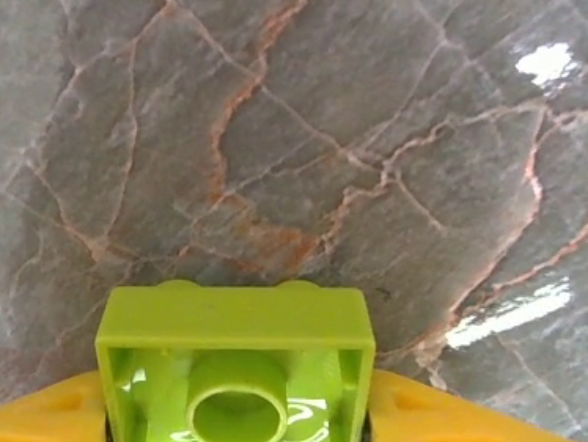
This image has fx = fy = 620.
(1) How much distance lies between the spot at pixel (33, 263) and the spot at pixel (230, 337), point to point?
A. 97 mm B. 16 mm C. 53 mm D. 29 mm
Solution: D
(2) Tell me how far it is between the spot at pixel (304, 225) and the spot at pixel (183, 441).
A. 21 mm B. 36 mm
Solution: B
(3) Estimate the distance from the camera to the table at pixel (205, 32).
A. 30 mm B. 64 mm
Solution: B
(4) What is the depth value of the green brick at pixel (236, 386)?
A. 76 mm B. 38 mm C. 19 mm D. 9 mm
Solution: A
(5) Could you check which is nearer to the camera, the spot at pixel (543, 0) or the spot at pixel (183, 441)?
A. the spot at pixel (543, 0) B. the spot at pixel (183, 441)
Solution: A
